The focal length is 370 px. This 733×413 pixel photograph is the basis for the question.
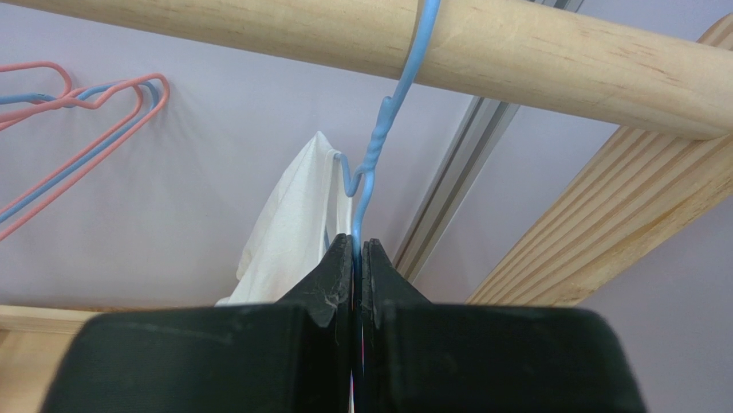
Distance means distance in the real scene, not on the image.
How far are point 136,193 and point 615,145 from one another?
0.436 metres

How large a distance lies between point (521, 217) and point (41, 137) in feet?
1.503

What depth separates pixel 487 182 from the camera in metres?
0.381

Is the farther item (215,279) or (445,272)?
(215,279)

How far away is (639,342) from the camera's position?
22.3 centimetres

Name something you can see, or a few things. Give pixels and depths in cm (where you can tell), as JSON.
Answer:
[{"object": "round pale wooden rail", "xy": [551, 48], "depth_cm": 10.7}, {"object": "thin pale blue wire hanger", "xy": [379, 138]}]

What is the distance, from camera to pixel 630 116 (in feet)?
0.397

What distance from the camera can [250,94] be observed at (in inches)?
13.24

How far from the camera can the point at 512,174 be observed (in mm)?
349

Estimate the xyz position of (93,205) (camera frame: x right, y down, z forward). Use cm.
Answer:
(-30.2, 0.0, 41.2)

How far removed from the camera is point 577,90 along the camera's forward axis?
0.374 feet

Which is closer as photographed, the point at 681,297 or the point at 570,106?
the point at 570,106

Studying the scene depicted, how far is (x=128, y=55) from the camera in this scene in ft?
0.980

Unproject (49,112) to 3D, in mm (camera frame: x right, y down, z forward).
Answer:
(-276, -82, 323)

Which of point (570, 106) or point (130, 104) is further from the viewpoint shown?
point (130, 104)

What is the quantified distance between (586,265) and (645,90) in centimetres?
9.2

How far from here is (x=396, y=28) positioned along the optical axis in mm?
103

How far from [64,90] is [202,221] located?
0.634 ft
